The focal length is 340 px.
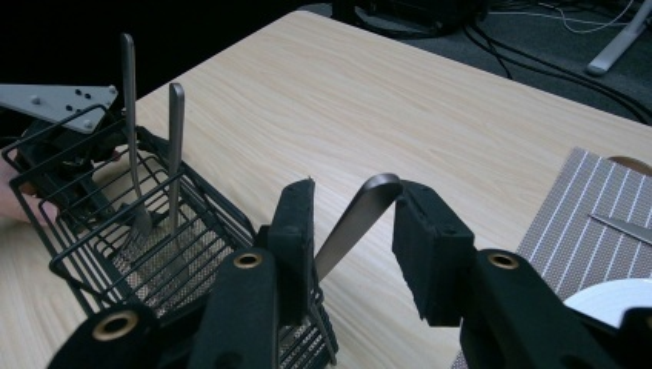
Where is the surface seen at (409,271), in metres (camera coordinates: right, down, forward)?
(0.022, 0.023, 0.089)

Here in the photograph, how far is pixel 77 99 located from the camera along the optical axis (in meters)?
0.28

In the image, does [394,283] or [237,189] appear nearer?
[394,283]

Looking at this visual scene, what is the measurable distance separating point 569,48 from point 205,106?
1684mm

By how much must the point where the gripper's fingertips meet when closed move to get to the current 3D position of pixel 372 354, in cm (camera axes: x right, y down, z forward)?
(2.7, 12.1, 13.6)

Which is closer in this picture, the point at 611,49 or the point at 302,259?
the point at 302,259

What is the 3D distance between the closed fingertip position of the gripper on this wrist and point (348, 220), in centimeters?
1.6

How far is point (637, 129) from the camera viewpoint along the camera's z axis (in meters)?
0.36

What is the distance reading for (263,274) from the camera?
0.07 meters

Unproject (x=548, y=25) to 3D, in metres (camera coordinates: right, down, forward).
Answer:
(1.071, -0.764, 1.595)

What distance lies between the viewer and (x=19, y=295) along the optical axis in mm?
305

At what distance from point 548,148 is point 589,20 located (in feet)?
5.80

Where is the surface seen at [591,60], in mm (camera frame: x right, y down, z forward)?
(1124, -522, 1403)

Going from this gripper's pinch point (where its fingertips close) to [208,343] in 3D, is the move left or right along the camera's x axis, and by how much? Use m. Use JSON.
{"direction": "left", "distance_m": 0.026}

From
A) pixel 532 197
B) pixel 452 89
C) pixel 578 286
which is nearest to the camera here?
pixel 578 286

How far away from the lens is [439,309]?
0.08 metres

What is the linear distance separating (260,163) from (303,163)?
0.164 feet

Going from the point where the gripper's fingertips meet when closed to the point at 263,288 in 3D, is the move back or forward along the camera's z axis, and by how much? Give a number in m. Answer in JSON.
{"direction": "back", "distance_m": 0.051}

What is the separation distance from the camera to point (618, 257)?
274mm

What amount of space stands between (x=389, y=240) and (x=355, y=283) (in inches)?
2.01

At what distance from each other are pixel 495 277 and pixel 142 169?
0.42 metres

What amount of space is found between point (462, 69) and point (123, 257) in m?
0.46

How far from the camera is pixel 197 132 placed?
16.71 inches

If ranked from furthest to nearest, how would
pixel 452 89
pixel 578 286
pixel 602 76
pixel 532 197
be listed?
1. pixel 602 76
2. pixel 452 89
3. pixel 532 197
4. pixel 578 286

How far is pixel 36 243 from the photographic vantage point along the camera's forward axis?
0.34 m

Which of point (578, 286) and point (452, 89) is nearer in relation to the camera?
point (578, 286)

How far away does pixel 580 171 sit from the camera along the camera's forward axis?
12.98 inches
